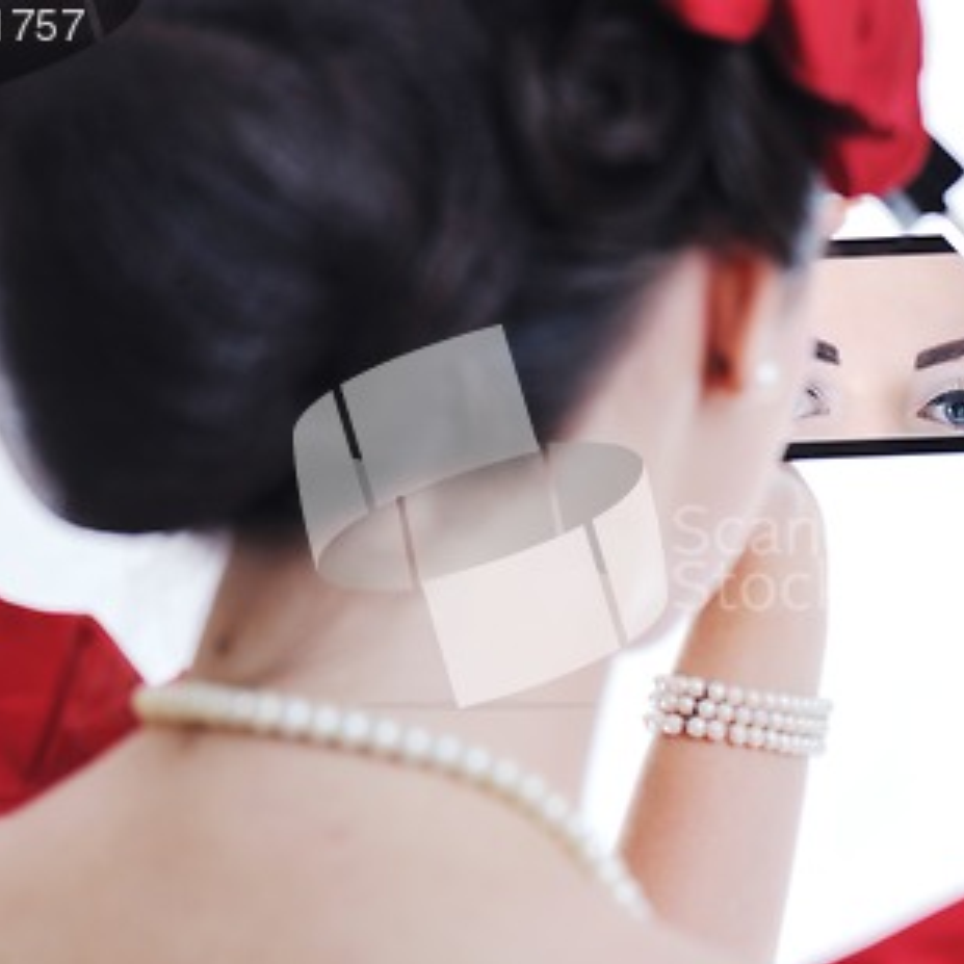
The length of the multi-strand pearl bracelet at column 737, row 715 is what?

60 millimeters

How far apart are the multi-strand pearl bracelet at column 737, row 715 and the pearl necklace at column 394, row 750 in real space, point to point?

225 millimeters

